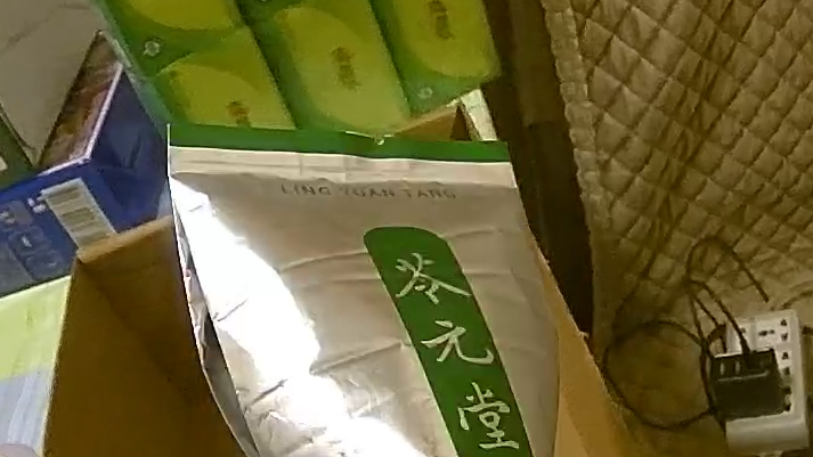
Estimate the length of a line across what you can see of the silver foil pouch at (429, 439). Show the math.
Physical size ~ 4.6 cm
Endpoints: (249, 454), (555, 429)
Size in pixels = sqrt((555 - 249)**2 + (454 - 429)**2) = 307 px
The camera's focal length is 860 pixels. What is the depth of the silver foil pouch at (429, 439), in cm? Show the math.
Distance from the camera = focal length * physical size / size in pixels = 860 * 4.6 / 307 = 12.9 cm
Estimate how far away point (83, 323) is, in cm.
39.0
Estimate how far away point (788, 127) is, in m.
0.708
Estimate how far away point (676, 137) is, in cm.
70.0
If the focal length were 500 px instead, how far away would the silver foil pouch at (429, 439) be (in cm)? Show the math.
Distance from the camera = focal length * physical size / size in pixels = 500 * 4.6 / 307 = 7.5 cm
